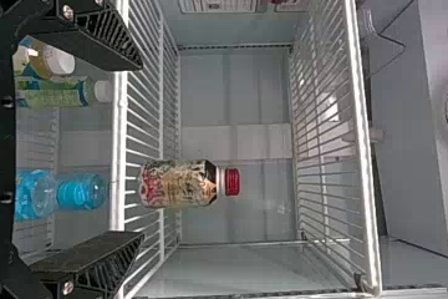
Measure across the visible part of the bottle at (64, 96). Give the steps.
Physical size ≈ 4.6 cm
Edge pixels: (64, 80), (65, 107)
Apparent size = √((65 - 64)² + (107 - 80)²) = 27 px
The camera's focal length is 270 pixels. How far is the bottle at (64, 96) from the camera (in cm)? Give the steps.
Depth = focal length × physical size / apparent size = 270 × 4.6 / 27 = 46.0 cm
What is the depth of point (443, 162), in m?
0.45
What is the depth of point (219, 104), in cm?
66.5
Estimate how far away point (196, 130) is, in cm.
64.4
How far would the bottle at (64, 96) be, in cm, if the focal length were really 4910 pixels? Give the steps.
Depth = focal length × physical size / apparent size = 4910 × 4.6 / 27 = 836.5 cm
